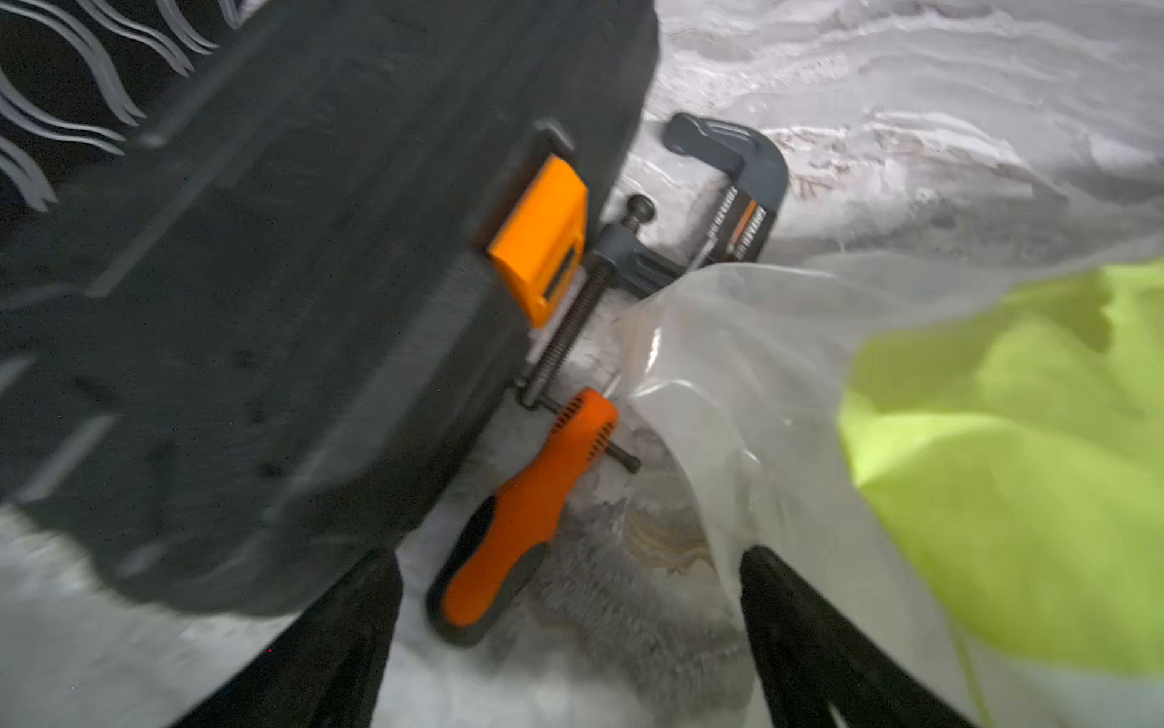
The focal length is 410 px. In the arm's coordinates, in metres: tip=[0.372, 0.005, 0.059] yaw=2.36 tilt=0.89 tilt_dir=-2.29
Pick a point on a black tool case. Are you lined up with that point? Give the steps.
Black tool case: pixel (264, 329)
Spot straight below the gripper: (586, 565)
Error right in the picture: about -0.078 m
Error up in the picture: about 0.055 m
Picture right, in the arm's axes = (cos(yaw), sin(yaw)) = (cos(2.36), sin(2.36)) = (-0.710, 0.704)
Picture up, in the arm's axes = (-sin(yaw), cos(yaw)) = (-0.704, -0.710)
Move = error right * picture right + error up * picture up = -0.078 * (-0.710, 0.704) + 0.055 * (-0.704, -0.710) = (0.017, -0.094) m
Goal = tip + move = (0.372, 0.005) + (0.017, -0.094) = (0.389, -0.089) m
Length of the move = sqrt(0.017^2 + (-0.094)^2) = 0.096 m
Lined up (within 0.02 m)? 0.096 >= 0.02, so no
